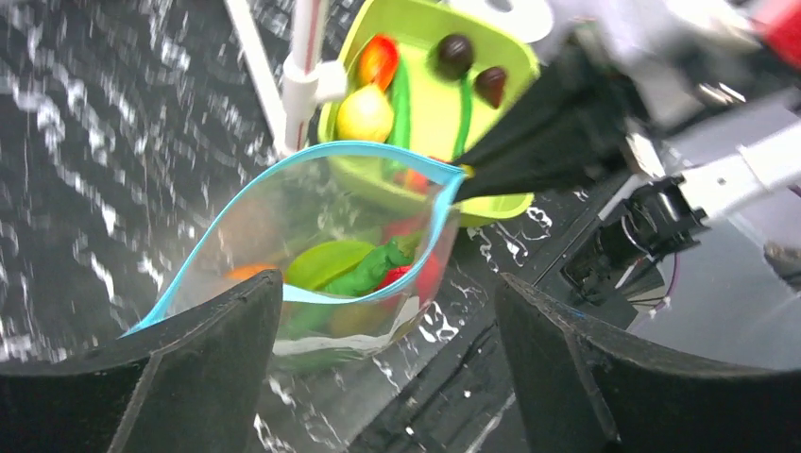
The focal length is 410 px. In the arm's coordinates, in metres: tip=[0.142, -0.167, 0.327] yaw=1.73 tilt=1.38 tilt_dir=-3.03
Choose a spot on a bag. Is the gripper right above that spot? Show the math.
Bag: at (343, 217)
Where the gripper would land: (315, 390)
Error right in the picture ≈ -0.006 m, ignoring height (the point only appears right of the landing spot because of the viewpoint)
Error up in the picture ≈ 0.090 m
Picture right, in the arm's axes = (cos(yaw), sin(yaw)) = (cos(1.73), sin(1.73)) = (-0.159, 0.987)
Picture up, in the arm's axes = (-sin(yaw), cos(yaw)) = (-0.987, -0.159)
Move = error right * picture right + error up * picture up = -0.006 * (-0.159, 0.987) + 0.090 * (-0.987, -0.159) = (-0.088, -0.020) m
New position = tip + move = (0.142, -0.167) + (-0.088, -0.020) = (0.054, -0.187) m
Distance to move = sqrt((-0.088)^2 + (-0.020)^2) = 0.090 m
Lined up (within 0.02 m)? 0.090 >= 0.02, so no
